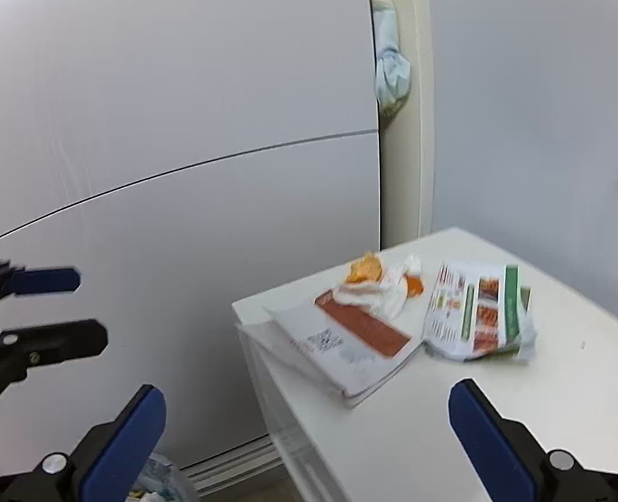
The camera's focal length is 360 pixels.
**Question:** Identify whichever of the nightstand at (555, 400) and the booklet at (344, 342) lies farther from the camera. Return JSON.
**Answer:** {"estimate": "booklet"}

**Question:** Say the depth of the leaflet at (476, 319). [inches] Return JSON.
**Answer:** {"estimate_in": 12.1}

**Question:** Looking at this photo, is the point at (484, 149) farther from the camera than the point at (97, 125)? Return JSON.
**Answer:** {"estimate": true}

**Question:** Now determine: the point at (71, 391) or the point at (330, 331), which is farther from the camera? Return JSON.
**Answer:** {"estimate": "point at (71, 391)"}

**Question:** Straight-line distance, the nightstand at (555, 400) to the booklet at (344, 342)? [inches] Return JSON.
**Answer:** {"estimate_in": 7.6}

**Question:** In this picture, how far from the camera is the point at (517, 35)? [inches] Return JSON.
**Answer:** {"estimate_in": 12.7}

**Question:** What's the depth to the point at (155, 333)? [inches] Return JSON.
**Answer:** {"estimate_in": 18.4}

